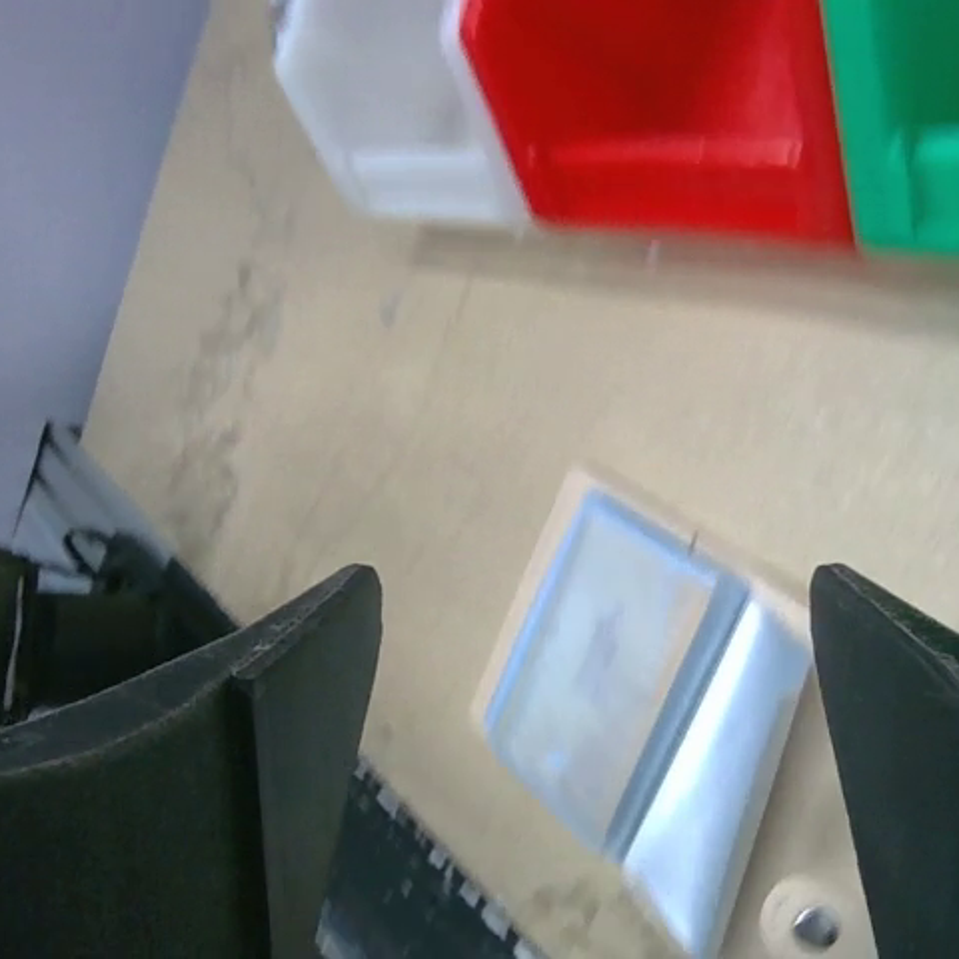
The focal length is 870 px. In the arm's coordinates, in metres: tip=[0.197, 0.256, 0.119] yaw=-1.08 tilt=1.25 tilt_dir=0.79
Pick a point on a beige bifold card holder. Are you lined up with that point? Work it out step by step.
Beige bifold card holder: pixel (648, 708)
Going straight down, the gripper lands at: (870, 624)
Offset right in the picture ≈ -0.068 m
Offset up in the picture ≈ -0.021 m
Picture right, in the arm's axes = (cos(yaw), sin(yaw)) = (cos(-1.08), sin(-1.08)) = (0.471, -0.882)
Picture up, in the arm's axes = (-sin(yaw), cos(yaw)) = (0.882, 0.471)
Move = offset right · picture right + offset up · picture up = -0.068 · (0.471, -0.882) + (-0.021) · (0.882, 0.471) = (-0.051, 0.050) m
Target = tip + move = (0.197, 0.256) + (-0.051, 0.050) = (0.146, 0.306) m
Distance to move = √((-0.051)² + 0.050²) = 0.071 m
Lined up (within 0.02 m)? 0.071 ≥ 0.02, so no
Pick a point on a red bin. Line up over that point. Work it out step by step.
Red bin: pixel (660, 100)
Going straight down, the gripper lands at: (870, 624)
Offset right in the picture ≈ -0.055 m
Offset up in the picture ≈ 0.179 m
Picture right, in the arm's axes = (cos(yaw), sin(yaw)) = (cos(-1.08), sin(-1.08)) = (0.471, -0.882)
Picture up, in the arm's axes = (-sin(yaw), cos(yaw)) = (0.882, 0.471)
Move = offset right · picture right + offset up · picture up = -0.055 · (0.471, -0.882) + 0.179 · (0.882, 0.471) = (0.132, 0.133) m
Target = tip + move = (0.197, 0.256) + (0.132, 0.133) = (0.329, 0.389) m
Distance to move = √(0.132² + 0.133²) = 0.187 m
Lined up before moving (within 0.02 m)? 0.187 ≥ 0.02, so no
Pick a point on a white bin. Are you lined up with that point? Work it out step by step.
White bin: pixel (372, 68)
Going straight down, the gripper lands at: (870, 624)
Offset right in the picture ≈ -0.161 m
Offset up in the picture ≈ 0.222 m
Picture right, in the arm's axes = (cos(yaw), sin(yaw)) = (cos(-1.08), sin(-1.08)) = (0.471, -0.882)
Picture up, in the arm's axes = (-sin(yaw), cos(yaw)) = (0.882, 0.471)
Move = offset right · picture right + offset up · picture up = -0.161 · (0.471, -0.882) + 0.222 · (0.882, 0.471) = (0.120, 0.247) m
Target = tip + move = (0.197, 0.256) + (0.120, 0.247) = (0.317, 0.503) m
Distance to move = √(0.120² + 0.247²) = 0.275 m
Lined up (within 0.02 m)? 0.275 ≥ 0.02, so no
